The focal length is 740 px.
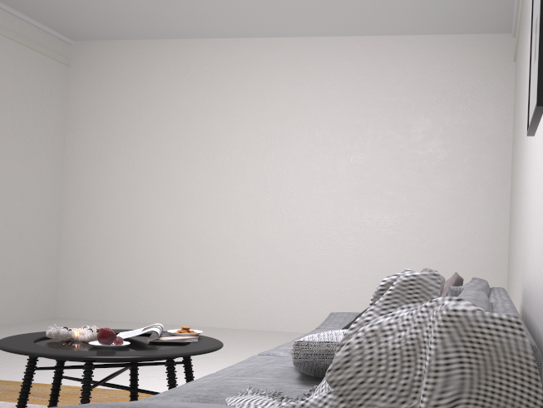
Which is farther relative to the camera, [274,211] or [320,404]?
[274,211]

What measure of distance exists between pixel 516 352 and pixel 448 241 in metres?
6.27

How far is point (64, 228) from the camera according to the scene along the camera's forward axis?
28.9ft

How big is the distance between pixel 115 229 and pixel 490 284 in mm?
4242

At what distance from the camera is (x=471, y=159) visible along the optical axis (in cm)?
752

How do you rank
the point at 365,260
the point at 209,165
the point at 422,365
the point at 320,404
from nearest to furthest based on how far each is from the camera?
the point at 422,365 < the point at 320,404 < the point at 365,260 < the point at 209,165

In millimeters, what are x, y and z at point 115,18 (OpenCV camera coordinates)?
(-1610, -1915, 7968)

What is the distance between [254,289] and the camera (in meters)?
8.10

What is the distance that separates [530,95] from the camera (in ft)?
8.69

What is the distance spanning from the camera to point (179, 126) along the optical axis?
8.49 metres

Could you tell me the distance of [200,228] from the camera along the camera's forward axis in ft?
27.3

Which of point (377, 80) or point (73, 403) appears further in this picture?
point (377, 80)

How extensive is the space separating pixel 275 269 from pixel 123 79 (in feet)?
9.27

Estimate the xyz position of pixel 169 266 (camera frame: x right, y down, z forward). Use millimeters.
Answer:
(-1141, 700, 8402)

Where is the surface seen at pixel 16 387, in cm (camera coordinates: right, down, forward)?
(-149, 108, 444)

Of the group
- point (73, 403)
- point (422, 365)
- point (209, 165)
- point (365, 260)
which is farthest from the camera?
point (209, 165)

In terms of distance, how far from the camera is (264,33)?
8123 mm

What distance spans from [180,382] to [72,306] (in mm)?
4280

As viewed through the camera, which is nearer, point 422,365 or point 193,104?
point 422,365

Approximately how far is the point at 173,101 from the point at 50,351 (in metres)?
5.90

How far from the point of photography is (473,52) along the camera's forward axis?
24.9 ft

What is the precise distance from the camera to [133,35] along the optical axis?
8.55 metres

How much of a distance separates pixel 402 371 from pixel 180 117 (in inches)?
284
